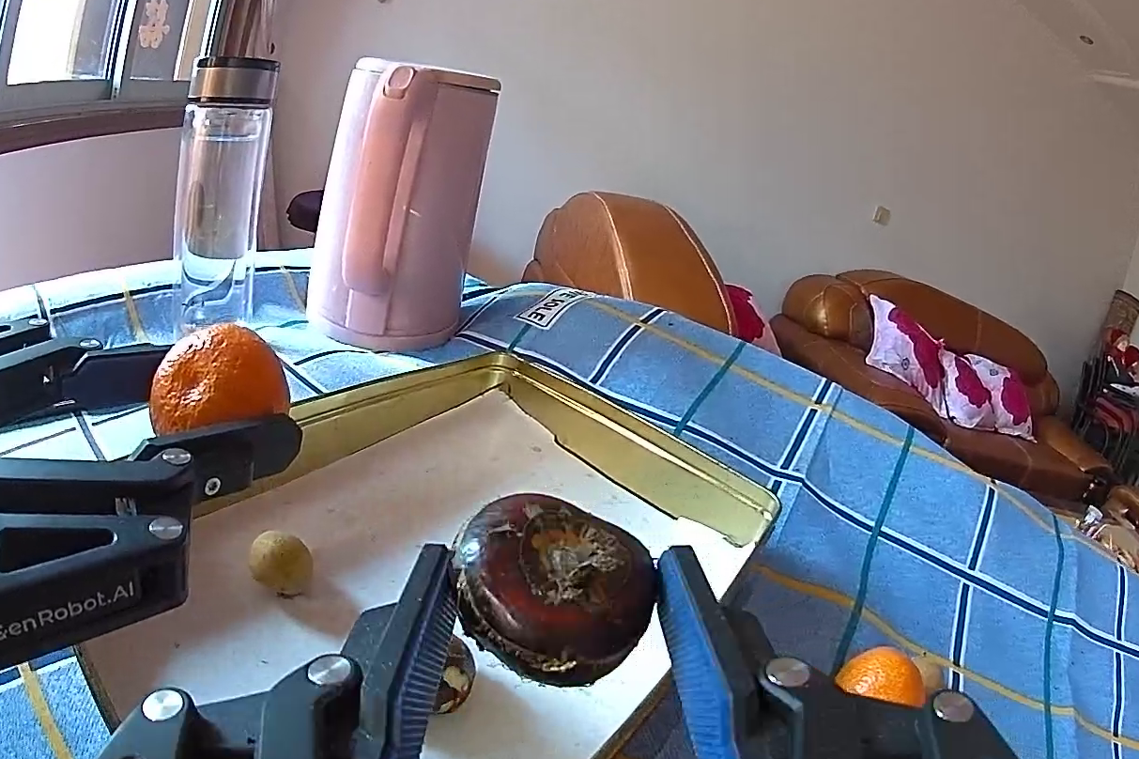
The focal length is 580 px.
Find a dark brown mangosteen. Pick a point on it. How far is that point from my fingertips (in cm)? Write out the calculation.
Where the fingertips would meet: at (558, 569), depth ≈ 12.9 cm
Dark brown mangosteen: at (554, 601), depth ≈ 9.9 cm
Ahead = object depth − fingertip depth = 9.9 − 12.9 = -3.0 cm
Right of the fingertips ≈ -0.1 cm
Down from the fingertips ≈ -0.3 cm
Distance = √(ahead² + right² + down²) = √((-3.0)² + (-0.1)² + (-0.3)²) = 3.0 cm
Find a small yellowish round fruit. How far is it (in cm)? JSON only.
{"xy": [280, 561], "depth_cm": 19.6}
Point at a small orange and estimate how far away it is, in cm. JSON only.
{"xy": [881, 676], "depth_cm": 19.0}
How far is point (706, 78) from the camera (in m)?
2.15
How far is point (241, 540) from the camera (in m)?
0.22
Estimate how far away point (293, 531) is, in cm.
23.8
